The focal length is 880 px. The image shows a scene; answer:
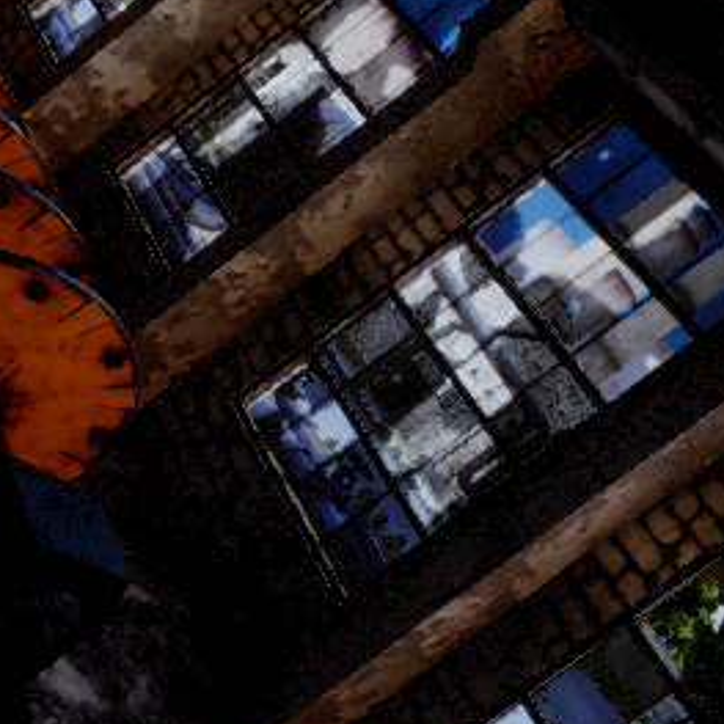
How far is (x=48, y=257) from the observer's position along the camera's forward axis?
635 centimetres

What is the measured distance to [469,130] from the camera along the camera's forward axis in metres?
9.91

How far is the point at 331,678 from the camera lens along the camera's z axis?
6814 mm

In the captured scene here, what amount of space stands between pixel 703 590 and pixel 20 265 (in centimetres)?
3434

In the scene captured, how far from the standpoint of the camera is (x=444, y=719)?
6999mm

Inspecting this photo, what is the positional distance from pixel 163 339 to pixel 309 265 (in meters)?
1.73

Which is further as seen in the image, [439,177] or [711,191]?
[439,177]

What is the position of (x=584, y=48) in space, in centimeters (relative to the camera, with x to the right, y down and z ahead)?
(243, -321, 983)

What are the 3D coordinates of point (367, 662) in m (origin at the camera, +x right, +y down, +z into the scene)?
(0.05, 2.38, 6.74)

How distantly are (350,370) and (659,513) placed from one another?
3182cm

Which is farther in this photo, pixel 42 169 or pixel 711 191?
pixel 711 191

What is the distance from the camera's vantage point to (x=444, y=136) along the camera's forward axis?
9.83 metres

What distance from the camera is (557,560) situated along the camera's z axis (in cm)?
700

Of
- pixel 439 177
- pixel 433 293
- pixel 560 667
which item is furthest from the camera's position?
pixel 433 293

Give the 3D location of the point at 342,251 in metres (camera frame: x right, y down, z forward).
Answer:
(-0.12, -1.11, 10.26)

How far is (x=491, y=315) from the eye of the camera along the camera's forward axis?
128 feet

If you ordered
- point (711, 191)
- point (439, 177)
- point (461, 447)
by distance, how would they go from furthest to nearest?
point (461, 447) → point (439, 177) → point (711, 191)

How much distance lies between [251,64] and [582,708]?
83.5 feet

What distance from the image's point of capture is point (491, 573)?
6.64 m

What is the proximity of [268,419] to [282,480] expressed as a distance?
4860 mm

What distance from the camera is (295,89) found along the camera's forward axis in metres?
52.7

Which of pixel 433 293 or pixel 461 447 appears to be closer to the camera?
pixel 461 447

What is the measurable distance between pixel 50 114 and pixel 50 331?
815 cm
